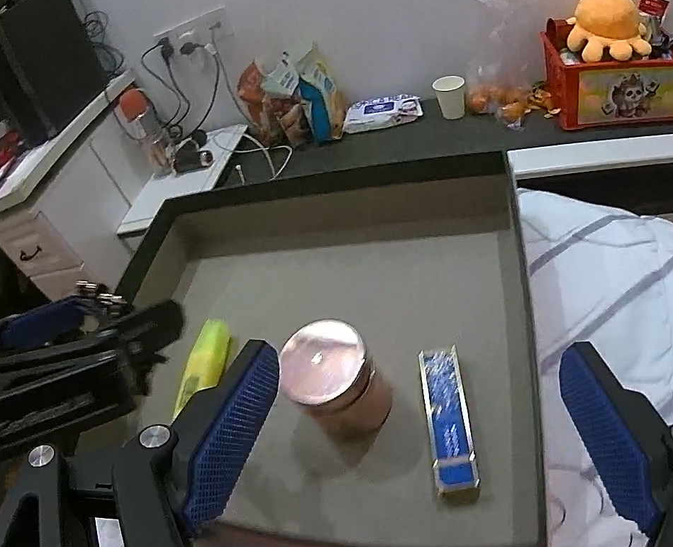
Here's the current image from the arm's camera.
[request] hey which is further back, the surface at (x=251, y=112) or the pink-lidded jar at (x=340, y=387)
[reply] surface at (x=251, y=112)
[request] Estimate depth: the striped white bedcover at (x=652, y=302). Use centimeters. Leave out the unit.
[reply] 21.0
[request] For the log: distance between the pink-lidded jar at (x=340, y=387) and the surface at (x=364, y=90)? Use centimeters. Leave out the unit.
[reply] 102.8
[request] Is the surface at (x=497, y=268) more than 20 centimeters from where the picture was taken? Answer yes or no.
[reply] Yes.
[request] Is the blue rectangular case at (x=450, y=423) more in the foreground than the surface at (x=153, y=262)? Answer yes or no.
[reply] Yes.
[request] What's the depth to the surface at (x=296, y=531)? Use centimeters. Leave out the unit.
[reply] 20.6
